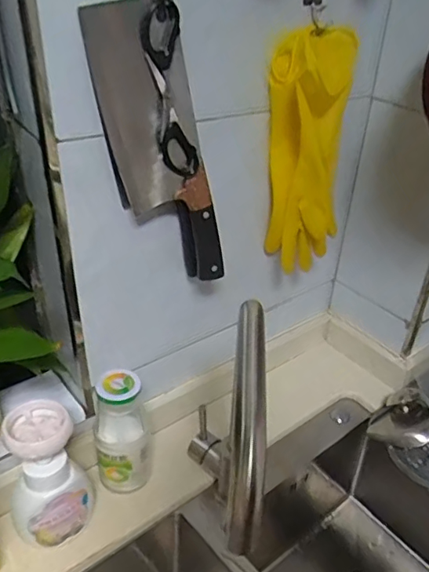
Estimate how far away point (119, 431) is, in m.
0.589
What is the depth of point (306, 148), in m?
0.608
